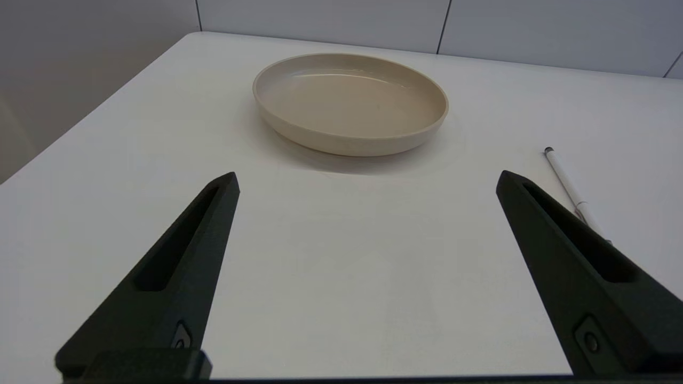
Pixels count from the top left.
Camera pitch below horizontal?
40°
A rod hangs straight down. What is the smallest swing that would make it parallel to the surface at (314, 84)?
83°
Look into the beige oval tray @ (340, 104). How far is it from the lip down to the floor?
29 mm
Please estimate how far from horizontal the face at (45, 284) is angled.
0°
